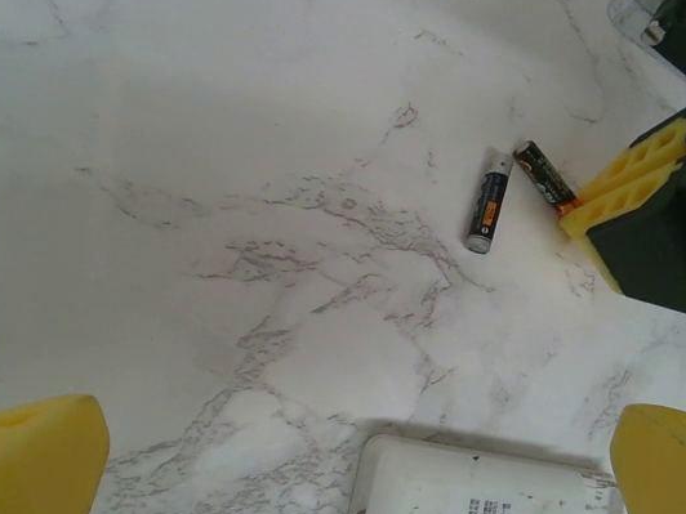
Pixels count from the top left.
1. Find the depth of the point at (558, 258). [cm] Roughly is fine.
23 cm
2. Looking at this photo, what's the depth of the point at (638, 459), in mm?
85 mm
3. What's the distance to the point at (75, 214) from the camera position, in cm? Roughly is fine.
15 cm
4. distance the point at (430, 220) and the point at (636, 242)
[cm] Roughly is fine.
7 cm
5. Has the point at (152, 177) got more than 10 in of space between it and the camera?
no
